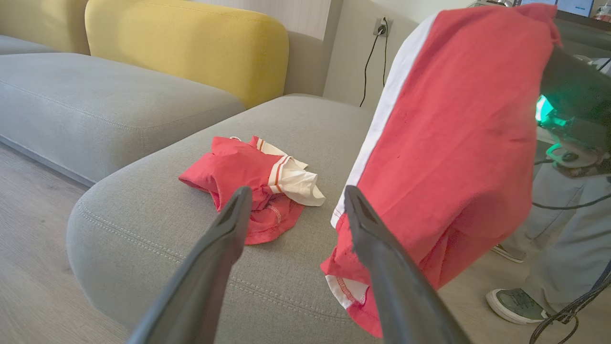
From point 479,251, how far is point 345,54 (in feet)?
4.59

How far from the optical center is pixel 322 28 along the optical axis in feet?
3.70

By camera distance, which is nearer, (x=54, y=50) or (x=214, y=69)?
(x=214, y=69)

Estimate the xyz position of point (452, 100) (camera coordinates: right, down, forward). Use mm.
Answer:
(89, -39, 137)

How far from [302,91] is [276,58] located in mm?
259

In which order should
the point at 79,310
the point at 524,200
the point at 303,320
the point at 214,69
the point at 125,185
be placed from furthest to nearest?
the point at 214,69, the point at 79,310, the point at 125,185, the point at 303,320, the point at 524,200

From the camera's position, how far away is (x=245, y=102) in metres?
1.04

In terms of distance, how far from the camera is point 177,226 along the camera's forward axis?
0.34 metres

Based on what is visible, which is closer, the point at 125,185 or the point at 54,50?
the point at 125,185

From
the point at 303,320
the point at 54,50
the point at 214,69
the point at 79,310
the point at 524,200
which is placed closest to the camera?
the point at 524,200

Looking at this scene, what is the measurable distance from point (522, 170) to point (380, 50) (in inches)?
53.79

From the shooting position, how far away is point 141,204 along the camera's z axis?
1.184 ft

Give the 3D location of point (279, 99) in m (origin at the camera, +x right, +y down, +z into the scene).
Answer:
(-0.101, -0.282, 1.001)

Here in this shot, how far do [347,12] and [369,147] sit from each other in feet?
4.50

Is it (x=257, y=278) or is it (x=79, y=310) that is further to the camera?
(x=79, y=310)

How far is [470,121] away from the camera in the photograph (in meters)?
0.13

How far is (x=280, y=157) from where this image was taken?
417mm

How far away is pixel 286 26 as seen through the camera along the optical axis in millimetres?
1165

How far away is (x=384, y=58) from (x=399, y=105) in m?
1.30

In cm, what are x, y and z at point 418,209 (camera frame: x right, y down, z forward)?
(6.8, 2.6, 13.7)

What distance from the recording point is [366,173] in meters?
0.18

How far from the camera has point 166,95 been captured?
780 millimetres

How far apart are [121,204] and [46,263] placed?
19.48 inches
